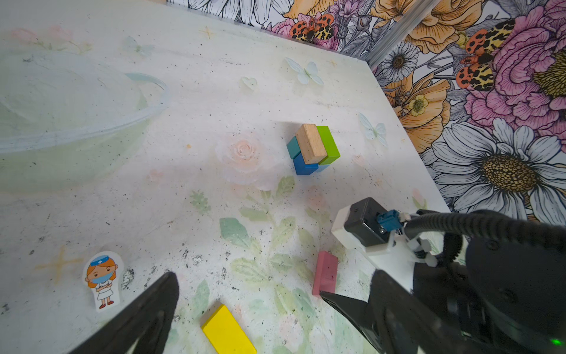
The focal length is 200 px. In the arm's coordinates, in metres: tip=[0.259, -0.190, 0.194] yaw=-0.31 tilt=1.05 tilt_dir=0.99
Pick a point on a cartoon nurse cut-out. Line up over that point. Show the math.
Cartoon nurse cut-out: pixel (105, 266)
Spot straight below the gripper: (209, 291)
Gap right in the picture ≈ -0.106 m
Gap up in the picture ≈ 0.021 m
Picture right, in the arm's axes = (cos(yaw), sin(yaw)) = (cos(-0.31), sin(-0.31)) = (0.952, -0.305)
Picture up, in the arm's axes = (-sin(yaw), cos(yaw)) = (0.305, 0.952)
Move = gap right × picture right + gap up × picture up = -0.106 × (0.952, -0.305) + 0.021 × (0.305, 0.952) = (-0.095, 0.052) m
Goal = tip + move = (0.259, -0.190) + (-0.095, 0.052) = (0.164, -0.138) m
Distance to move = √((-0.095)² + 0.052²) = 0.108 m
Lined up before moving (within 0.02 m)? 0.108 ≥ 0.02, so no
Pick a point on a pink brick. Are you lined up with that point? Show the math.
Pink brick: pixel (327, 263)
Spot straight below the gripper: (209, 291)
Gap right in the picture ≈ 0.167 m
Gap up in the picture ≈ 0.033 m
Picture right, in the arm's axes = (cos(yaw), sin(yaw)) = (cos(-0.31), sin(-0.31)) = (0.952, -0.305)
Picture up, in the arm's axes = (-sin(yaw), cos(yaw)) = (0.305, 0.952)
Move = gap right × picture right + gap up × picture up = 0.167 × (0.952, -0.305) + 0.033 × (0.305, 0.952) = (0.169, -0.020) m
Goal = tip + move = (0.259, -0.190) + (0.169, -0.020) = (0.428, -0.210) m
Distance to move = √(0.169² + (-0.020)²) = 0.170 m
Lined up (within 0.02 m)? 0.170 ≥ 0.02, so no
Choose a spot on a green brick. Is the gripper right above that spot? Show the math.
Green brick: pixel (327, 138)
Spot straight below the gripper: (209, 291)
Gap right in the picture ≈ 0.159 m
Gap up in the picture ≈ 0.221 m
Picture right, in the arm's axes = (cos(yaw), sin(yaw)) = (cos(-0.31), sin(-0.31)) = (0.952, -0.305)
Picture up, in the arm's axes = (-sin(yaw), cos(yaw)) = (0.305, 0.952)
Move = gap right × picture right + gap up × picture up = 0.159 × (0.952, -0.305) + 0.221 × (0.305, 0.952) = (0.219, 0.162) m
Goal = tip + move = (0.259, -0.190) + (0.219, 0.162) = (0.478, -0.028) m
Distance to move = √(0.219² + 0.162²) = 0.272 m
Lined up (within 0.02 m)? 0.272 ≥ 0.02, so no
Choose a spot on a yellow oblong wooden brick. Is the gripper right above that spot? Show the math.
Yellow oblong wooden brick: pixel (311, 145)
Spot straight below the gripper: (209, 291)
Gap right in the picture ≈ 0.123 m
Gap up in the picture ≈ 0.196 m
Picture right, in the arm's axes = (cos(yaw), sin(yaw)) = (cos(-0.31), sin(-0.31)) = (0.952, -0.305)
Picture up, in the arm's axes = (-sin(yaw), cos(yaw)) = (0.305, 0.952)
Move = gap right × picture right + gap up × picture up = 0.123 × (0.952, -0.305) + 0.196 × (0.305, 0.952) = (0.177, 0.149) m
Goal = tip + move = (0.259, -0.190) + (0.177, 0.149) = (0.436, -0.041) m
Distance to move = √(0.177² + 0.149²) = 0.231 m
Lined up (within 0.02 m)? 0.231 ≥ 0.02, so no
